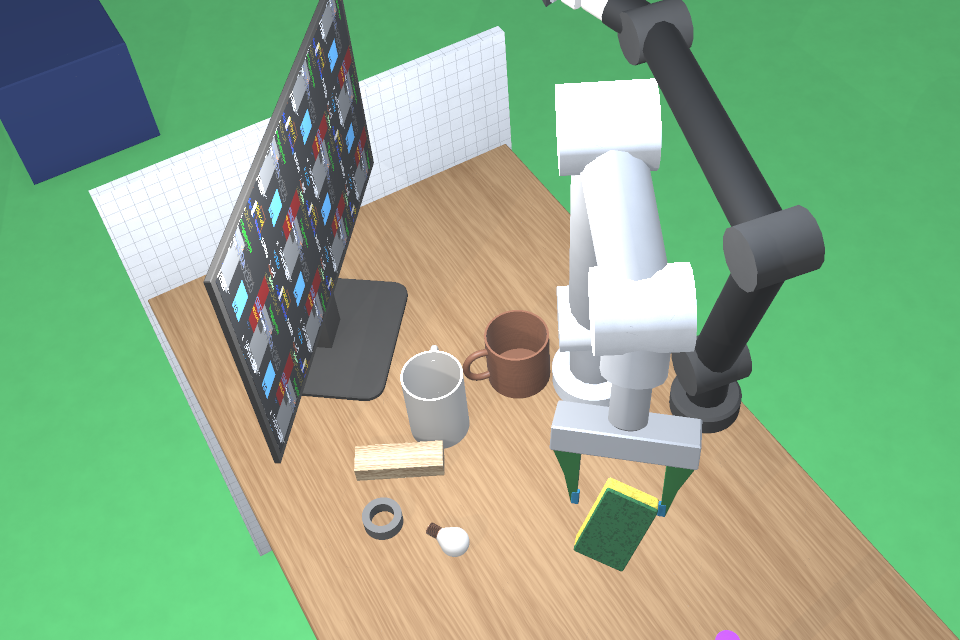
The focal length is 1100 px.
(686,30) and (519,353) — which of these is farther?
(519,353)

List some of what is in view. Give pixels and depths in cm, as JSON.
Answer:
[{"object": "mug", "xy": [514, 343], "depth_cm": 158.3}, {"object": "bulb", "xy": [450, 539], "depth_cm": 136.8}]

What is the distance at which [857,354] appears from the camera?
2576 millimetres

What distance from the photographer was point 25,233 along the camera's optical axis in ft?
9.939

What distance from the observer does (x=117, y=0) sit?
12.221ft

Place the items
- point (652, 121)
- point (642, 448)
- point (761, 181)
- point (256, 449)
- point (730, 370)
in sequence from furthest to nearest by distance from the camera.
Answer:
point (256, 449) → point (730, 370) → point (761, 181) → point (642, 448) → point (652, 121)

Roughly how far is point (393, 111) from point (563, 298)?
18.91 inches

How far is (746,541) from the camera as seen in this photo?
4.522 feet

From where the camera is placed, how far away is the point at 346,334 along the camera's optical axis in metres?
1.624

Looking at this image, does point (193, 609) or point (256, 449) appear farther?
point (193, 609)

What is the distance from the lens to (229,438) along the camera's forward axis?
1532 millimetres

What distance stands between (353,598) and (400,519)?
11.4cm

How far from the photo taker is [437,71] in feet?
5.575

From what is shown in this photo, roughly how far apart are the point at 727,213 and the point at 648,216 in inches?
7.78

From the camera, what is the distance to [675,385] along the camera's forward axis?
149.5 centimetres

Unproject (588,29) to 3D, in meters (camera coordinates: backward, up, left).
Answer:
(-3.443, 0.907, -0.339)

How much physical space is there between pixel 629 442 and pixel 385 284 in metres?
0.673

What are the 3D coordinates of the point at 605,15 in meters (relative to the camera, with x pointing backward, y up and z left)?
(-1.493, 0.412, -0.170)
